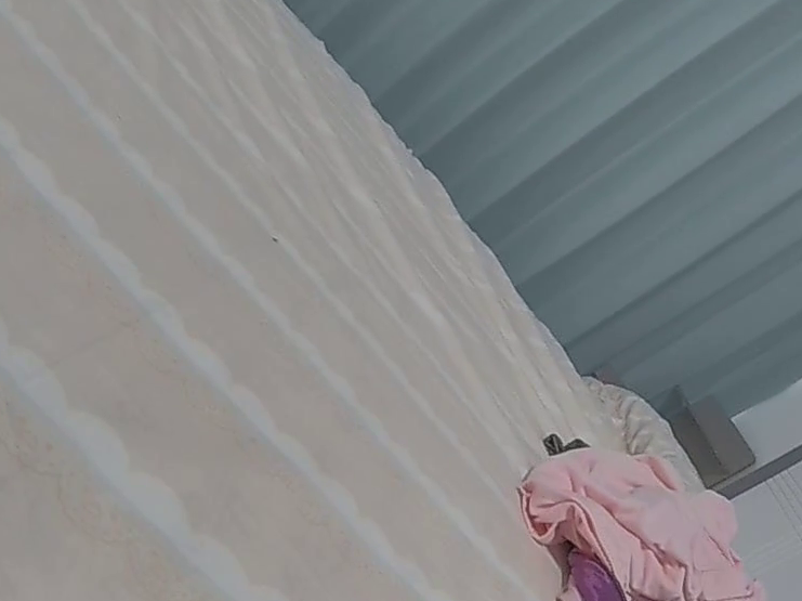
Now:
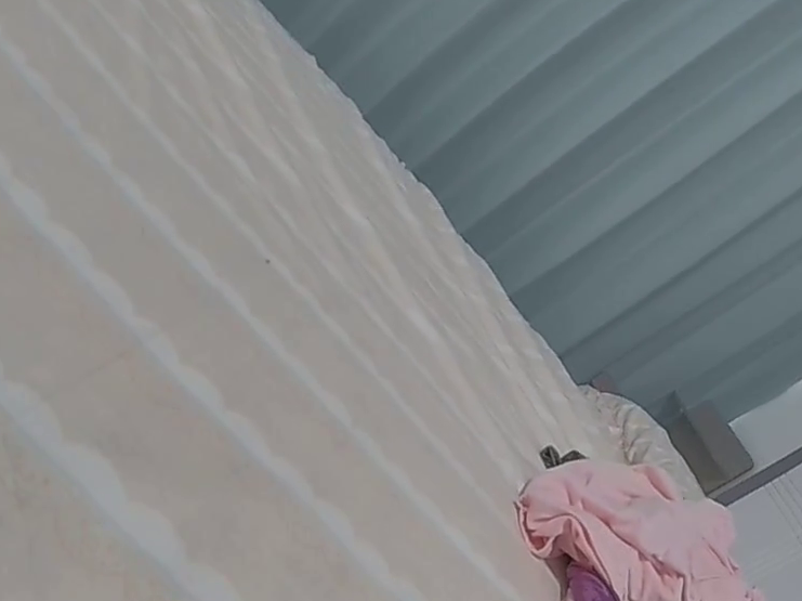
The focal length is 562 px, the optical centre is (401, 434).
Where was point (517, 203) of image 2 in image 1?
[523, 193]
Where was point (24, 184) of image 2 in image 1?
[32, 154]
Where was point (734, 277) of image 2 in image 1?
[739, 272]
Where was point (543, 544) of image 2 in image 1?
[546, 530]
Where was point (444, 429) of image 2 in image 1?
[448, 413]
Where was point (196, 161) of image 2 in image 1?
[204, 139]
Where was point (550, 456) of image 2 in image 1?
[553, 444]
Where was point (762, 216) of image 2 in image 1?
[768, 211]
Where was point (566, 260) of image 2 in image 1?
[571, 251]
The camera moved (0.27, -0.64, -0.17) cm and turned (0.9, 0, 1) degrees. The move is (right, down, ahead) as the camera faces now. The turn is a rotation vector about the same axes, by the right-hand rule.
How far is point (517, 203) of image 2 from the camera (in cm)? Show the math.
In image 1: (523, 193)
Lens distortion: too large to triangulate
Estimated depth ≈ 128.6 cm
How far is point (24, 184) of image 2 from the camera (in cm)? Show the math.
In image 1: (32, 154)
Lens distortion: too large to triangulate
Estimated depth ≈ 20.9 cm
